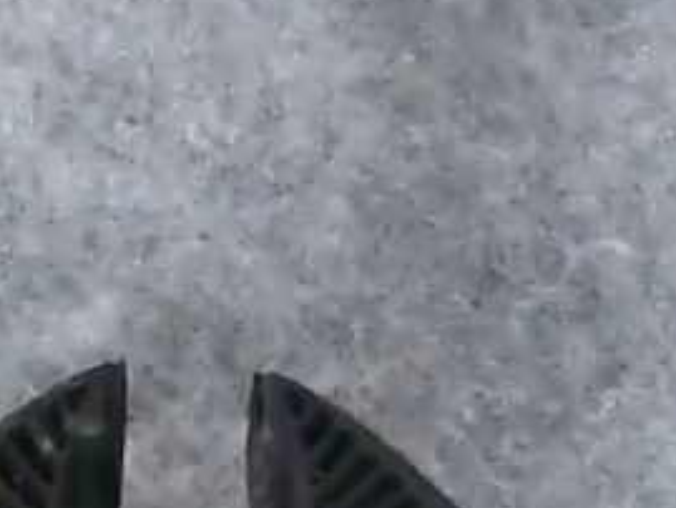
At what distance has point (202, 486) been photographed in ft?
0.477

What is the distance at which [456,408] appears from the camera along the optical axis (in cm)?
15.6

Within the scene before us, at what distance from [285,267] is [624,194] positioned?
0.052m

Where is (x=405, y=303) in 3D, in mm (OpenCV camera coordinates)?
(9, 7, 157)

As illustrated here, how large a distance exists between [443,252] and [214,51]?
42 millimetres

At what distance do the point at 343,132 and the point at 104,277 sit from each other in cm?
3.9

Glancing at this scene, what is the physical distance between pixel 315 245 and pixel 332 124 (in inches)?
0.68

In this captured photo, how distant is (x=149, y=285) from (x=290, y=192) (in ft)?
0.076

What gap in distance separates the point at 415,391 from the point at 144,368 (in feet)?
0.121

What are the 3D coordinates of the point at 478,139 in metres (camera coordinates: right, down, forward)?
(0.020, -0.016, 0.163)

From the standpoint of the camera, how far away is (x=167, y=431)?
14.5 cm

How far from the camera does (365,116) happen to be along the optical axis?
0.522 feet

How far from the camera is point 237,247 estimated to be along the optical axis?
151 millimetres

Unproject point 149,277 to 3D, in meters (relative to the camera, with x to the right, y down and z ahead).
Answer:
(-0.025, 0.003, 0.148)

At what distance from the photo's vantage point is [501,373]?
0.159 m

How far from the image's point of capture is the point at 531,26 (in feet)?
0.552

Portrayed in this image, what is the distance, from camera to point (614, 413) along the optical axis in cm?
16.3

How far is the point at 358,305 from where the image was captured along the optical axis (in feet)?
0.507
